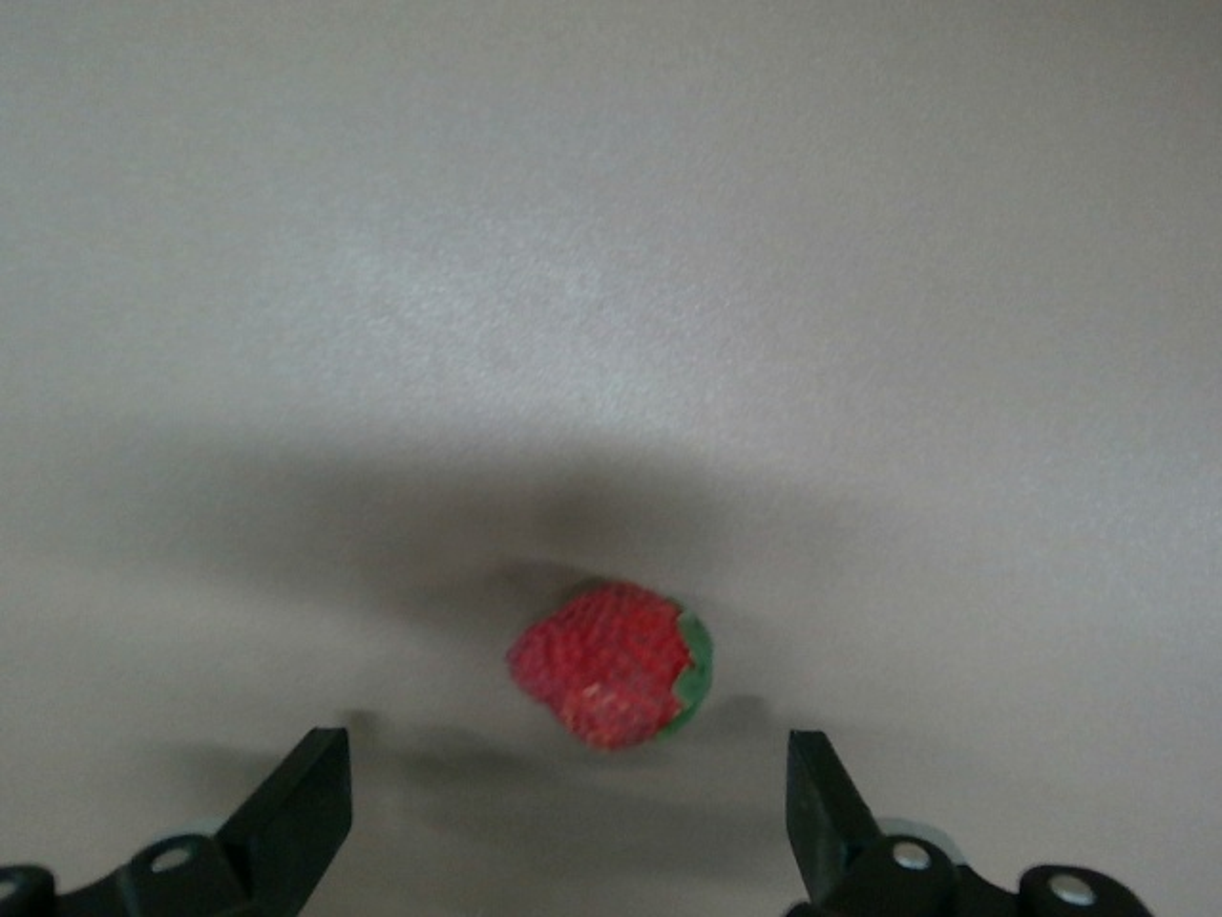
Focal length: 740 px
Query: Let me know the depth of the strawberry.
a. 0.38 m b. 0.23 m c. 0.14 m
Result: c
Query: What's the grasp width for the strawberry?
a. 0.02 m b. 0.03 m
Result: b
